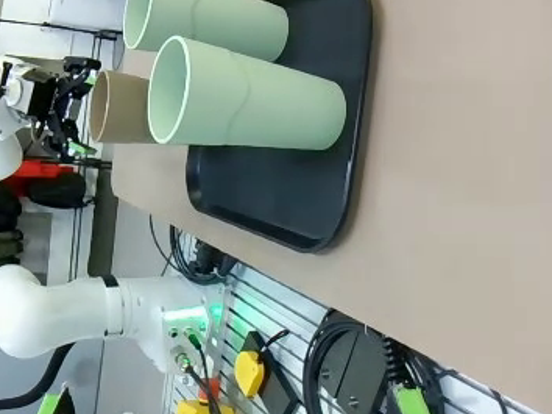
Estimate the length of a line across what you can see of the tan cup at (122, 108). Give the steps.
Actual size ≈ 7.9 cm
Edge pixels: (122, 74), (122, 142)
Size in pixels = 142 − 74 = 68 px
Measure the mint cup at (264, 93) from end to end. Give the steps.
Actual size ≈ 17.2 cm
Edge pixels: (150, 89), (343, 96)
Size in pixels = √((343 − 150)² + (96 − 89)²) = 193 px
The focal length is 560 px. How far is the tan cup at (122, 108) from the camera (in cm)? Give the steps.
Distance = focal length × actual size / size in pixels = 560 × 7.9 / 68 = 65.1 cm
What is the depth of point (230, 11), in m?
0.531
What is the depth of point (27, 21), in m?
3.911
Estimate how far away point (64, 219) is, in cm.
439.6
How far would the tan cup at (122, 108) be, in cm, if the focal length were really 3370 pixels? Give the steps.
Distance = focal length × actual size / size in pixels = 3370 × 7.9 / 68 = 391.5 cm
